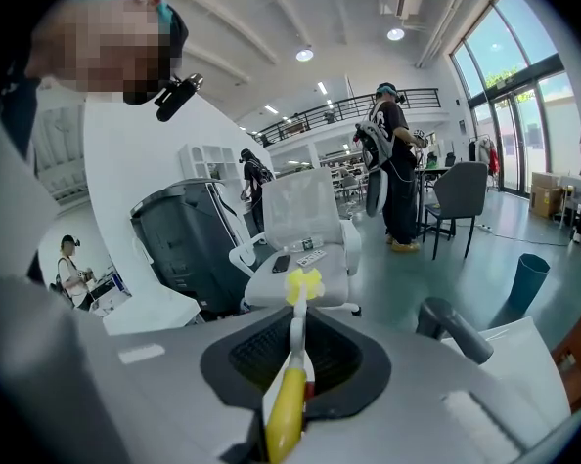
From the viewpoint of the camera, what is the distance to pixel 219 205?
1.044 meters

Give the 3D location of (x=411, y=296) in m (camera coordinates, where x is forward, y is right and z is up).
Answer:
(0.732, 0.779, -0.421)

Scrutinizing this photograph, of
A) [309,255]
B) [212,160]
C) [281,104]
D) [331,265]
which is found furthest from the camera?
[281,104]

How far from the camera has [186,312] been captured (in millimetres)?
485

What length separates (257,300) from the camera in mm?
583

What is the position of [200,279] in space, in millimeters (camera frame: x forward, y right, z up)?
(845, -581, -302)

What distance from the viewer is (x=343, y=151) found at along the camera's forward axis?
17.110 ft

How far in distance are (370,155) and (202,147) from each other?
7.954ft

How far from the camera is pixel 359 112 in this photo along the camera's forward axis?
13.327 ft

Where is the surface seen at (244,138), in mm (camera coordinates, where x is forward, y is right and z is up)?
(3163, -1144, 2258)

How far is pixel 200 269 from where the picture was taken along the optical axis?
0.833 m

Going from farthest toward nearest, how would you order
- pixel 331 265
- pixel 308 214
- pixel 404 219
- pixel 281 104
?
pixel 281 104 → pixel 404 219 → pixel 308 214 → pixel 331 265

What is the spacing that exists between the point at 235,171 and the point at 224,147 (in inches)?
19.40

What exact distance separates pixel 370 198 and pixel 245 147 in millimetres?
3152

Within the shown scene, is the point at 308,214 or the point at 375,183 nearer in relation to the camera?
the point at 308,214

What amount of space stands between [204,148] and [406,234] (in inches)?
118.89

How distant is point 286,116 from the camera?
5.098 metres

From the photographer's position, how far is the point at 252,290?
2.007ft

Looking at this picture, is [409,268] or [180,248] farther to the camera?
[409,268]

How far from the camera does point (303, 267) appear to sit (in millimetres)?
649

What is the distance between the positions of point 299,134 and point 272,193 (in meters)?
5.410

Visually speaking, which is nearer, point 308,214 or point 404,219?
point 308,214

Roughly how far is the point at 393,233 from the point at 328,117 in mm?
5442
